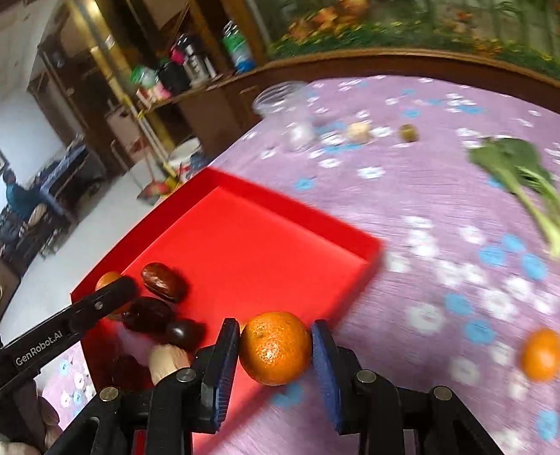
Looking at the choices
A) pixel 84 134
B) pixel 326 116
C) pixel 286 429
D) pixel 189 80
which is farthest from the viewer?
pixel 84 134

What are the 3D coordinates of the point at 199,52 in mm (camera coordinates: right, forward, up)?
(-521, 1409, 1196)

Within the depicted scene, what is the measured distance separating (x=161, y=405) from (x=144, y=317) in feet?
0.524

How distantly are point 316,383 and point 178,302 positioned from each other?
143 millimetres

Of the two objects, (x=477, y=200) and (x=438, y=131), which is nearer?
(x=477, y=200)

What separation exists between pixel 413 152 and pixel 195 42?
5.733 ft

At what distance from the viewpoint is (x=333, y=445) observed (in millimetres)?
112

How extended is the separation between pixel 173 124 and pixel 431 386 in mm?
2234

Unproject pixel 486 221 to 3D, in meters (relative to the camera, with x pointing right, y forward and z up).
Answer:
(0.189, 0.183, 0.012)

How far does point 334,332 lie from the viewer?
0.167 metres

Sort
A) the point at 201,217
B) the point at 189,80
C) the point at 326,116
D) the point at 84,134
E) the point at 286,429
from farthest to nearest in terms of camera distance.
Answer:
the point at 84,134 → the point at 189,80 → the point at 326,116 → the point at 201,217 → the point at 286,429

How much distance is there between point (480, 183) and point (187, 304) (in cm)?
32.1

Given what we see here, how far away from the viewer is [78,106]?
2382mm

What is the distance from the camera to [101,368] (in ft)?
0.559

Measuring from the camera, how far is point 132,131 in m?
3.661

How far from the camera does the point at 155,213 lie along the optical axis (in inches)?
11.13

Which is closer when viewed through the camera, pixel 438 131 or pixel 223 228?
pixel 223 228

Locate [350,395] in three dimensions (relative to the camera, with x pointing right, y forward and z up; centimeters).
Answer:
(2.2, 6.6, -5.1)

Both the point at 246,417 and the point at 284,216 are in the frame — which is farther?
the point at 284,216

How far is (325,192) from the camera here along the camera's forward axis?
10.84 inches

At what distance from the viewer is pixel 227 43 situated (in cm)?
113.3

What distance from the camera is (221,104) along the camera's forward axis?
134.8cm

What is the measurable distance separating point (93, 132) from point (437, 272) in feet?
12.645
